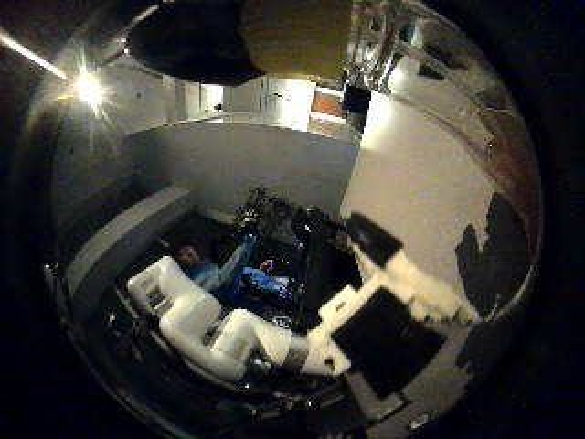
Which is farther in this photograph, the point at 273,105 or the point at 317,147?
the point at 273,105

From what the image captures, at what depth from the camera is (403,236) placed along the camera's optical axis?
0.645ft

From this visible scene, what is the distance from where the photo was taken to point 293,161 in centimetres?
181.3

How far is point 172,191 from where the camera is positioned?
2516mm

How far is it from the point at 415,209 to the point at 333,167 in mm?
1701

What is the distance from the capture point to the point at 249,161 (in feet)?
6.477

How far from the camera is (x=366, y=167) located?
48.1 cm

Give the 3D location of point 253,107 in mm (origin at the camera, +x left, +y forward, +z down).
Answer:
(1092, 3343, -3216)

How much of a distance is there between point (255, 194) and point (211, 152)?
1069 mm

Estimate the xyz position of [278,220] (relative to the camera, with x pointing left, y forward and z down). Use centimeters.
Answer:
(19.5, 235.2, 7.3)

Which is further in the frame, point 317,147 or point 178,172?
point 178,172

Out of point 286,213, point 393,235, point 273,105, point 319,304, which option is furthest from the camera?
point 273,105

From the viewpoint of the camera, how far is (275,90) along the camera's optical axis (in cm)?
331.5

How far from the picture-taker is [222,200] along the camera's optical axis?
2615 millimetres

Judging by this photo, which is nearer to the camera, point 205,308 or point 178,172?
point 205,308

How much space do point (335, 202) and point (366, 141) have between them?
1.514 metres

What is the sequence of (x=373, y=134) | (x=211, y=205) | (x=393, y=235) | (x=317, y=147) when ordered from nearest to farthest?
(x=393, y=235)
(x=373, y=134)
(x=317, y=147)
(x=211, y=205)

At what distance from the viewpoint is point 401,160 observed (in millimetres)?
245

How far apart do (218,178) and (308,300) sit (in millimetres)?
2538

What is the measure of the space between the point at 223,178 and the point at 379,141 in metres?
2.434

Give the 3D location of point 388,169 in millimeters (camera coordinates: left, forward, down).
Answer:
(-255, 303, -122)

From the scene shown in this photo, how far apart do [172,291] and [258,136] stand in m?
1.954

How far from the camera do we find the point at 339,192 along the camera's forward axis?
191.1cm
